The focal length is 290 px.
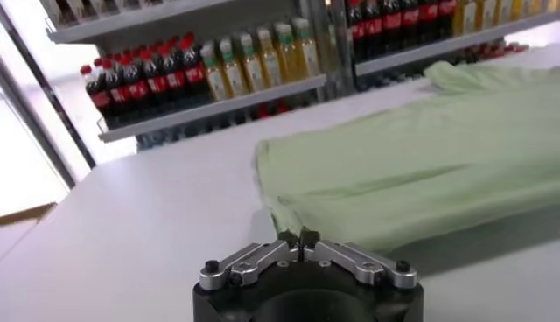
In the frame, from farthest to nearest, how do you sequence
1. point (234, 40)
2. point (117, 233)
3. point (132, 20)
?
1. point (234, 40)
2. point (132, 20)
3. point (117, 233)

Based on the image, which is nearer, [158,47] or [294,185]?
[294,185]

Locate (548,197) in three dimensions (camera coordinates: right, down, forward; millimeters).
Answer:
(212, 25, 226)

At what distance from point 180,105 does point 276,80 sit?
37.7cm

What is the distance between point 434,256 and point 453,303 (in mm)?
42

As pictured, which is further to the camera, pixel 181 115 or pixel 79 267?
pixel 181 115

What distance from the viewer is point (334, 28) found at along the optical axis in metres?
0.937

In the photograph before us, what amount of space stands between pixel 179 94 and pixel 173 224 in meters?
0.835

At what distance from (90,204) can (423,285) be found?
473 mm

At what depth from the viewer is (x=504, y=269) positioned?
218mm

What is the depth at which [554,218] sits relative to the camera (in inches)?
9.76

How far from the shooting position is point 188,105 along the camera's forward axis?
3.618 ft

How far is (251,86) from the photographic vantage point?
1.105 meters

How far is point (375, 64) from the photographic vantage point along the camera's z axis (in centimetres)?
109.4

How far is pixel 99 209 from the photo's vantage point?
43.3cm

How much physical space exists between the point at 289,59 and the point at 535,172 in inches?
36.73

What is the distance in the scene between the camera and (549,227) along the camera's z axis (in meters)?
0.240

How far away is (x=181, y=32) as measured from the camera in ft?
4.184

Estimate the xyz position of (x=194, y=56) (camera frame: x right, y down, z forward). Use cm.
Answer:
(-30.6, -39.1, 103.3)

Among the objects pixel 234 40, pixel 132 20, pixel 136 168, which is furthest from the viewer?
pixel 234 40

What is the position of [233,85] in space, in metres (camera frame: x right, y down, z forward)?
(-0.176, -0.302, 1.087)

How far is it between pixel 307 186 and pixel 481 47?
141.0cm

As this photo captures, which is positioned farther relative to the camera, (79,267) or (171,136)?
(171,136)
